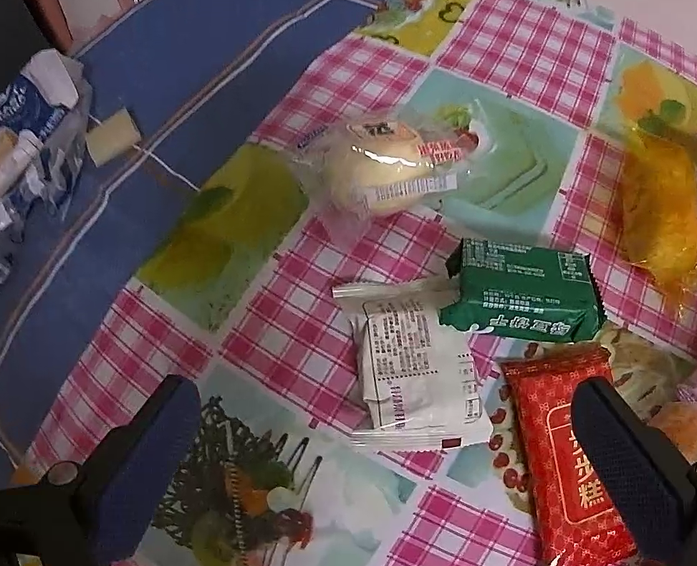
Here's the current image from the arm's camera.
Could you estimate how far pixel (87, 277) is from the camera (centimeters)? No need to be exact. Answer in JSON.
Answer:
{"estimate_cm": 24}
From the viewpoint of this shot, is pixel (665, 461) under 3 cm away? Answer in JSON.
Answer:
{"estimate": false}
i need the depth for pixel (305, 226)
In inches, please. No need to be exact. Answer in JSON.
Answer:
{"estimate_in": 10}
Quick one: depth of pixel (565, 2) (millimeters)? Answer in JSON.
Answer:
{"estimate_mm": 304}
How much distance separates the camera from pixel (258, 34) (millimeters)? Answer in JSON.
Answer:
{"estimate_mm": 319}
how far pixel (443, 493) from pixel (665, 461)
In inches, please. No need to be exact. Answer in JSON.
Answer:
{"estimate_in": 5}
